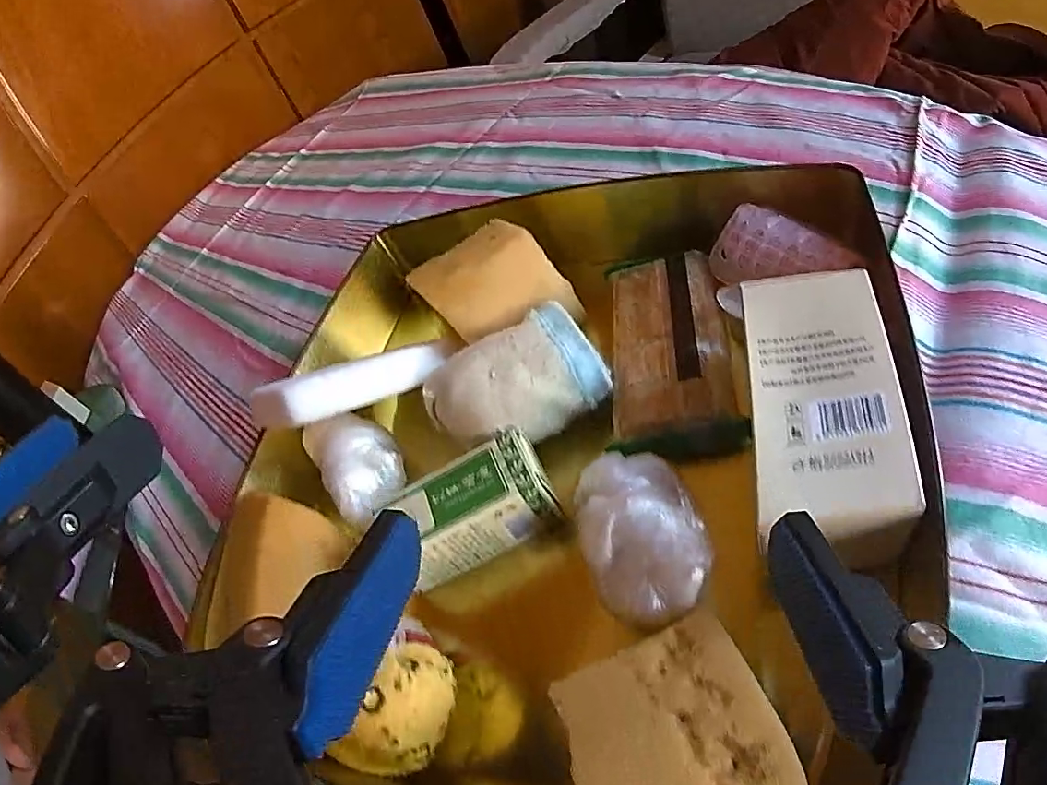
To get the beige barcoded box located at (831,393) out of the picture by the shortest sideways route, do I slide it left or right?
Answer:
right
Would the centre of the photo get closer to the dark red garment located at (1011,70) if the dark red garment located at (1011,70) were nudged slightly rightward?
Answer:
no
